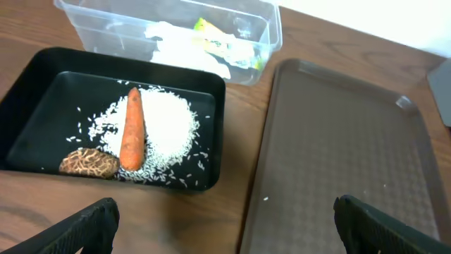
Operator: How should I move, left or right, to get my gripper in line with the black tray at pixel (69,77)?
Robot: Left
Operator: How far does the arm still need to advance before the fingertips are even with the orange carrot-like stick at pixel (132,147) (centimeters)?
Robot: 17.3cm
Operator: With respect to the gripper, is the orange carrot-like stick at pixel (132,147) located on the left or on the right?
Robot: Left
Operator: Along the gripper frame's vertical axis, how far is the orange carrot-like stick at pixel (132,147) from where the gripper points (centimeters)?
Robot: Down 7.5cm
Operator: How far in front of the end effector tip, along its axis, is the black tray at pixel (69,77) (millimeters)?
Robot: 280mm
